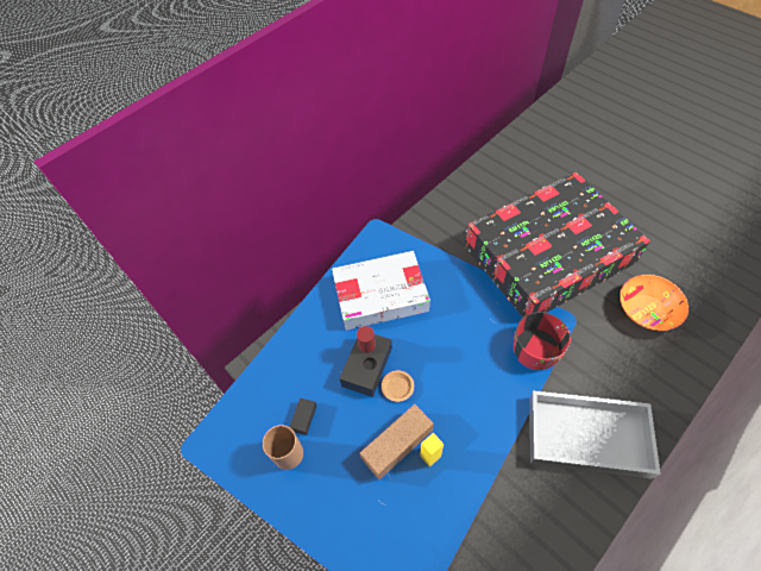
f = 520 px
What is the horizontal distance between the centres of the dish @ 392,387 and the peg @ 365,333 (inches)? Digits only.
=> 3.1
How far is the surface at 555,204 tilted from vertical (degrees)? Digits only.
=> 90
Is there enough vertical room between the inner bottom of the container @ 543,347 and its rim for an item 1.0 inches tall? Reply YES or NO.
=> YES
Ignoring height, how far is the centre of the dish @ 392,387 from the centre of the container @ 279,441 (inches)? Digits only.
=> 7.9
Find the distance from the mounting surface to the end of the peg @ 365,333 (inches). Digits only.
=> 1.6
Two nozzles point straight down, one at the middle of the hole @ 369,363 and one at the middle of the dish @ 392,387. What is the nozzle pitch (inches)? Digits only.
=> 2.1
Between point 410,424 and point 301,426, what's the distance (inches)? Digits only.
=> 6.7
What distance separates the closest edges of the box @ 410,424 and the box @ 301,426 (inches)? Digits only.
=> 3.7
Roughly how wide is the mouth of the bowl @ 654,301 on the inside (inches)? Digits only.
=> 4.2
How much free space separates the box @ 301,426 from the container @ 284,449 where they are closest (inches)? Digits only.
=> 0.4
